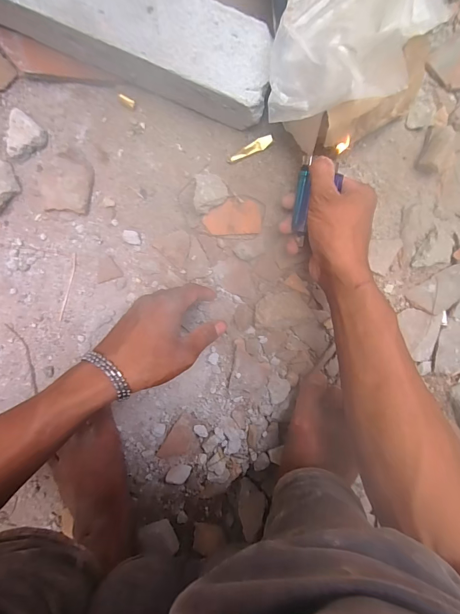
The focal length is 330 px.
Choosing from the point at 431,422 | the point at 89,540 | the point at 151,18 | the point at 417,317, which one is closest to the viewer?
the point at 431,422

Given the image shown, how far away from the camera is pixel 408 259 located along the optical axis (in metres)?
0.437

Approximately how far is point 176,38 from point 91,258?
25.6 centimetres

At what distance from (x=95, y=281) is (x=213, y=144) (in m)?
0.226

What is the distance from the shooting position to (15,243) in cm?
41.3

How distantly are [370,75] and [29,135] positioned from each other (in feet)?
1.190

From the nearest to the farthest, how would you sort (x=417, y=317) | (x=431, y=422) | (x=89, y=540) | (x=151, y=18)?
(x=431, y=422) < (x=151, y=18) < (x=89, y=540) < (x=417, y=317)

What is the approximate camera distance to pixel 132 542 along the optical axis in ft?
1.408

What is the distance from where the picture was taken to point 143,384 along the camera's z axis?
0.289m

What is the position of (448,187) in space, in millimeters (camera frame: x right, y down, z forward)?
(278, -152, 422)

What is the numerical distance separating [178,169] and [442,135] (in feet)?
1.017

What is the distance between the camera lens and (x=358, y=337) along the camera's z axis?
0.306 meters

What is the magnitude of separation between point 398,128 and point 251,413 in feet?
1.321

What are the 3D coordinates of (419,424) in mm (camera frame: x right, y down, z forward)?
(155, 96, 271)

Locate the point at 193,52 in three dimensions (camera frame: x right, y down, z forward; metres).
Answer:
(-0.035, -0.247, 0.321)

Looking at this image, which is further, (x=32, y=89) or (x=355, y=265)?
(x=32, y=89)

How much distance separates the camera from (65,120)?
398 millimetres

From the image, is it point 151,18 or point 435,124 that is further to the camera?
point 435,124

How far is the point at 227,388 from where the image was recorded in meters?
0.447

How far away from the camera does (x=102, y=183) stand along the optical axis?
0.409 metres

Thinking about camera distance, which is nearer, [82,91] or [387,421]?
[387,421]

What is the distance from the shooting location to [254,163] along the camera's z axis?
40.8 centimetres

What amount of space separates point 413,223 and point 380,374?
237 mm
